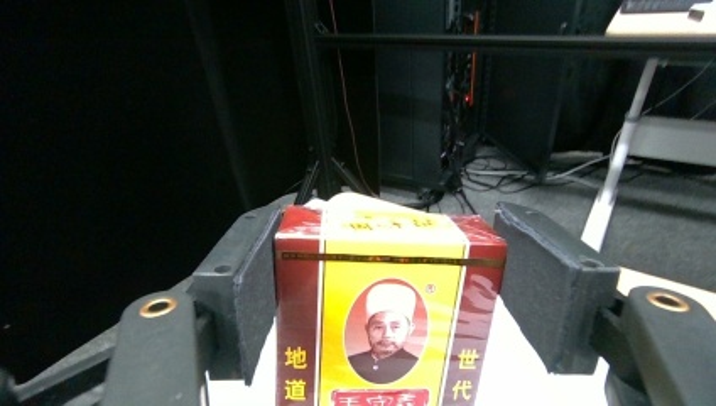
The scene depth at the surface at x=475, y=85 is 1.89 m.
The scene depth at the surface at x=475, y=75 is 1.85 m.
The scene depth at the surface at x=353, y=134 is 1.42 m.
